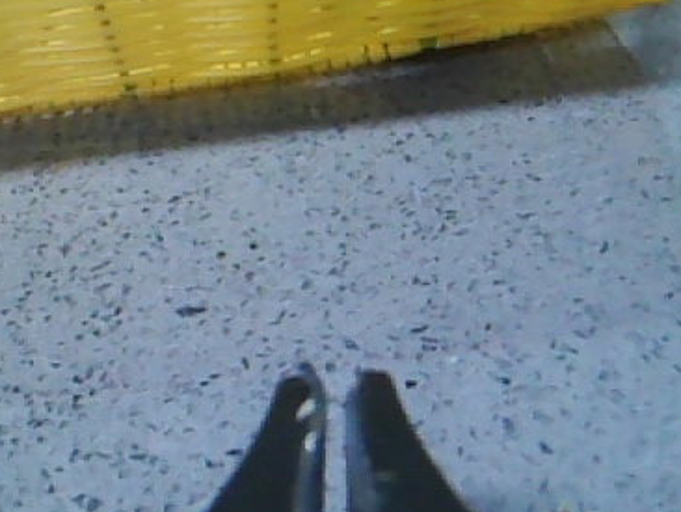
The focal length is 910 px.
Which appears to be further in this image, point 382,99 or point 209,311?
point 382,99

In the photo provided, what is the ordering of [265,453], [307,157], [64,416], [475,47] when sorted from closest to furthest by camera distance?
[265,453] → [64,416] → [307,157] → [475,47]

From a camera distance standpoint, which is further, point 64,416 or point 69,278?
point 69,278

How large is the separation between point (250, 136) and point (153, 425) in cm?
9.3

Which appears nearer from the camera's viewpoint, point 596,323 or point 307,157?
point 596,323

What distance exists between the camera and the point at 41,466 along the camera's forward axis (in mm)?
165

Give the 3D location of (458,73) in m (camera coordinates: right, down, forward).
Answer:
(0.033, -0.051, 0.255)

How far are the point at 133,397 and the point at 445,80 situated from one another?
0.128 meters

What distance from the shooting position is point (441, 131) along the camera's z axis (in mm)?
234

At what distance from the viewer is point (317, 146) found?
233mm

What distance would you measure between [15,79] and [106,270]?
6.1 centimetres

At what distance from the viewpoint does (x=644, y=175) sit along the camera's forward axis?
215mm

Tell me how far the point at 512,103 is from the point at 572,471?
11.4cm

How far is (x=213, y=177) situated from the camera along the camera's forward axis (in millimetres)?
225

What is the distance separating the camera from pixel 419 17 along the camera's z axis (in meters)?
0.229

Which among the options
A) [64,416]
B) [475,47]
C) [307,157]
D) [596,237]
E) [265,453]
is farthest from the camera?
[475,47]

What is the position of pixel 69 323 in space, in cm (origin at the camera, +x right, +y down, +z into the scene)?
(-5.6, 1.4, 19.1)

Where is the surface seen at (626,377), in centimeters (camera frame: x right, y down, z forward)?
(5.3, 2.2, 17.2)

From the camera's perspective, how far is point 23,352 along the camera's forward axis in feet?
0.607

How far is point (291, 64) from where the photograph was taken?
238 millimetres

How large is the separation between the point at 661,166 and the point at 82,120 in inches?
5.96

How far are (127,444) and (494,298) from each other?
3.04 inches

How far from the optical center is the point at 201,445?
0.544ft
